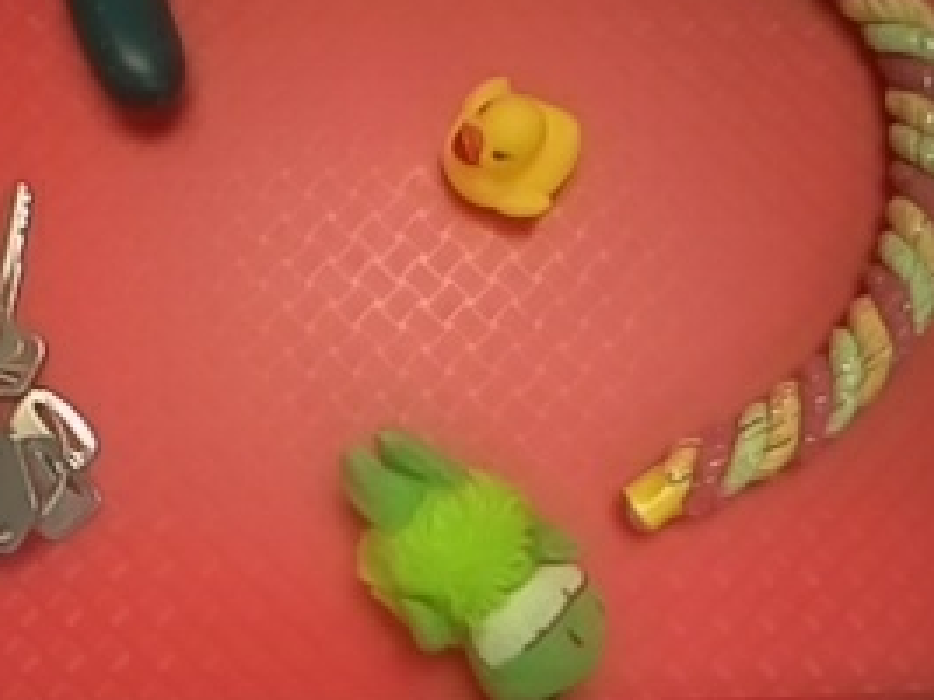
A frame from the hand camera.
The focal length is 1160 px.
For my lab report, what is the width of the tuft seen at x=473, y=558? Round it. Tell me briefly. 0.04 metres or so.
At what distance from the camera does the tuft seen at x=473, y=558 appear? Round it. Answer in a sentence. That's 0.25 metres.
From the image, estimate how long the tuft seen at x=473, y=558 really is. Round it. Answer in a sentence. It's about 0.07 metres long.
